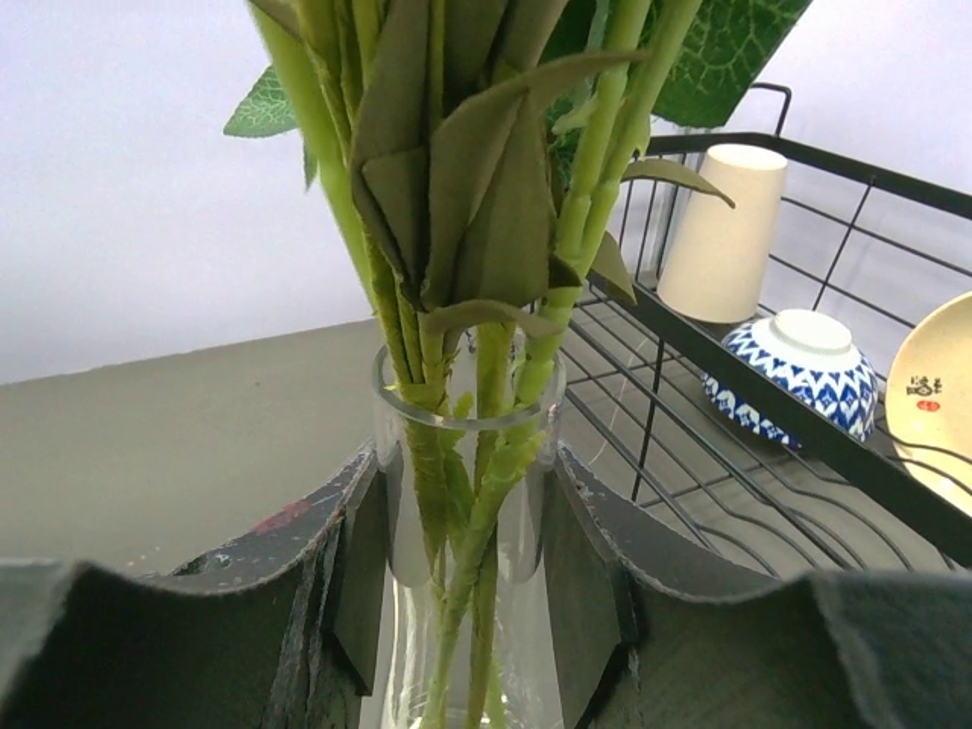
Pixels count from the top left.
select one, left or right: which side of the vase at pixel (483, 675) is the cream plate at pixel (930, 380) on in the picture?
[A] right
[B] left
A
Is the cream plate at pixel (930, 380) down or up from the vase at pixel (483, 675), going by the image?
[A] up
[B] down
A
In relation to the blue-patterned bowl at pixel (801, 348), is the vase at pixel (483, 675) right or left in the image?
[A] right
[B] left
B
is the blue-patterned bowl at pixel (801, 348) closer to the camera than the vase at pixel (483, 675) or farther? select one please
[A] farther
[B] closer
A
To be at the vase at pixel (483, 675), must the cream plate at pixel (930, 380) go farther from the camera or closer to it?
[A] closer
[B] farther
A
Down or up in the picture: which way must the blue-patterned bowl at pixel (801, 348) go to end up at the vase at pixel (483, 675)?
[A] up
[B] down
B
